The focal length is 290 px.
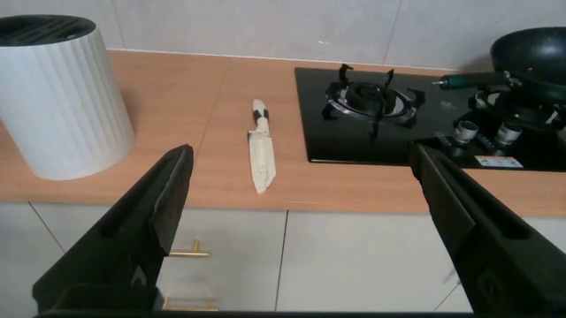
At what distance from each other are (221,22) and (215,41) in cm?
5.9

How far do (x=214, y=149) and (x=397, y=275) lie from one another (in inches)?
17.86

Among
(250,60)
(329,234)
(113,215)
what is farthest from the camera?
(250,60)

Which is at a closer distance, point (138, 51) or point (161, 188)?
point (161, 188)

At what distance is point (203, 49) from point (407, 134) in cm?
61.5

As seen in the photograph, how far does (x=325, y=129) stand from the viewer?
575 mm

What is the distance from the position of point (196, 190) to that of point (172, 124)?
19.2 centimetres

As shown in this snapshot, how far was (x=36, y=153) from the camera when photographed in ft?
1.24

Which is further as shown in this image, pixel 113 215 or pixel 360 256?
pixel 360 256

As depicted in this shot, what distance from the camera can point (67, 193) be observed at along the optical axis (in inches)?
15.93

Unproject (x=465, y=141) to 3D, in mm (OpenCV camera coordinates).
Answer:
(366, -37, 571)

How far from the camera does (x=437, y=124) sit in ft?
2.04

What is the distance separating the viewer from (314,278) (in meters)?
0.60

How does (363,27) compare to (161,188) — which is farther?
(363,27)

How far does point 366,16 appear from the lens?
2.609 ft

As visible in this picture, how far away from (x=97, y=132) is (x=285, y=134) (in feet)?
1.00

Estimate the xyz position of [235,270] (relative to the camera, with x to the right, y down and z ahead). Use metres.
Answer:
(-0.090, 0.216, 0.565)

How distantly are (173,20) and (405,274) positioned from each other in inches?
34.01

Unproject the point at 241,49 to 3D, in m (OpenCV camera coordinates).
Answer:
(-0.117, -0.329, 0.848)

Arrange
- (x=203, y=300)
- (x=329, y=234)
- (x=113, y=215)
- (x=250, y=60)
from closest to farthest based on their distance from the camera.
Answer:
(x=113, y=215) < (x=329, y=234) < (x=203, y=300) < (x=250, y=60)

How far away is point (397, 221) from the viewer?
45.6 cm

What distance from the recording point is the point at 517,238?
82mm

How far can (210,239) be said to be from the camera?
19.03 inches
